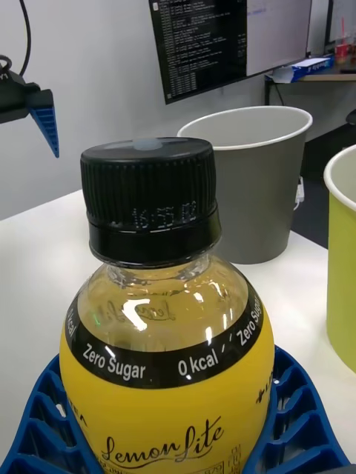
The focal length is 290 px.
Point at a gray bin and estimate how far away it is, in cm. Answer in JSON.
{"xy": [259, 192], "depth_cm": 43.0}
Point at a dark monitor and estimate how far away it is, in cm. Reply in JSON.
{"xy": [222, 36], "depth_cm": 164.1}
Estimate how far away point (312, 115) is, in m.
2.763
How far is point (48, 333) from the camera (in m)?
0.485
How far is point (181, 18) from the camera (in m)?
1.484
